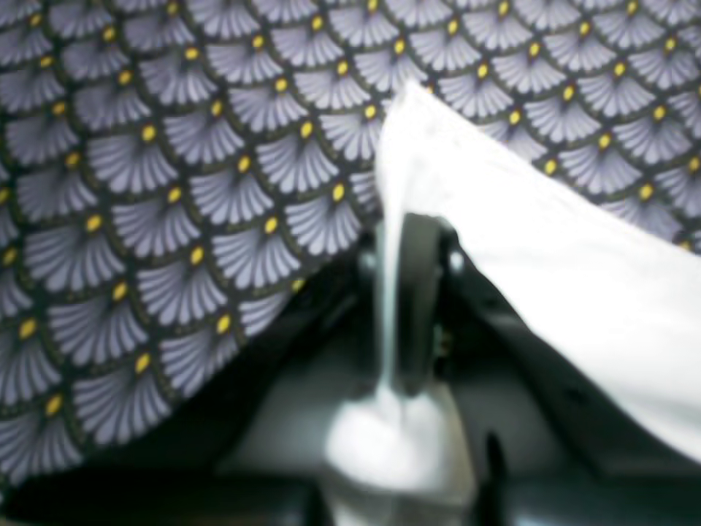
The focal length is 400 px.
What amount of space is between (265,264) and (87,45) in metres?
0.129

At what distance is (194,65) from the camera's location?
0.586 ft

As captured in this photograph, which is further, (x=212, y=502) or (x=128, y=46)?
(x=128, y=46)

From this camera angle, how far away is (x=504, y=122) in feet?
0.535

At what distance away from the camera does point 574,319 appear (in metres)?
0.127

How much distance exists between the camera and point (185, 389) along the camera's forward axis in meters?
0.140

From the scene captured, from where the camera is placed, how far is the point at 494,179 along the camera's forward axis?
143mm

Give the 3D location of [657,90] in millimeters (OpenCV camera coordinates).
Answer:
(137, -77, 161)

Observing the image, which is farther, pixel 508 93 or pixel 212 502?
pixel 508 93

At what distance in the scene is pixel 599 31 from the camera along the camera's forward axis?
17.4cm

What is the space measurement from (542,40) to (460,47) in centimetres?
3.9

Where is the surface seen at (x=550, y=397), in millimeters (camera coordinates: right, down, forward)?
(31, 21, 57)

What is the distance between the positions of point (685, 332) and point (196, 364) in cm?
16.8

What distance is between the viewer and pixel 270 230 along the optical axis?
154 millimetres

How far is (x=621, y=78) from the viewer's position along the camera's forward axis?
165 millimetres

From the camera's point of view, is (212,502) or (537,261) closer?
(212,502)

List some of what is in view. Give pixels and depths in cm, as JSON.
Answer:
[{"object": "T-shirt", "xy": [618, 291], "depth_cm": 12.7}]

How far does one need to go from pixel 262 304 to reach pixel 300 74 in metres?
0.100
